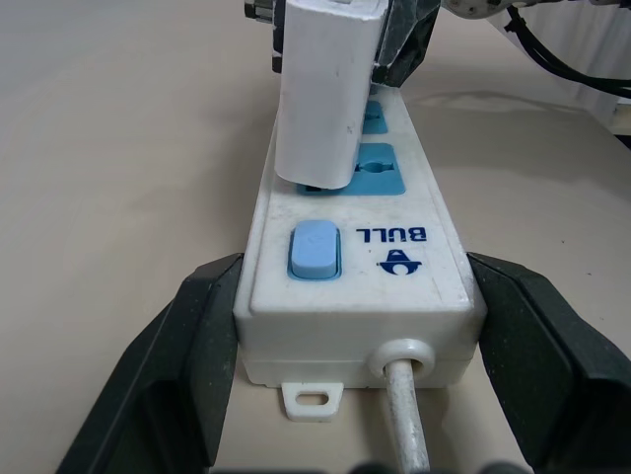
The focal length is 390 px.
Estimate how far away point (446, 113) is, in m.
0.246
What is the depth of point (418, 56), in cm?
14.5
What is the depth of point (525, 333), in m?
0.072
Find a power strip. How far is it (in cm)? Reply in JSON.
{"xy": [358, 281], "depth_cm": 9.0}
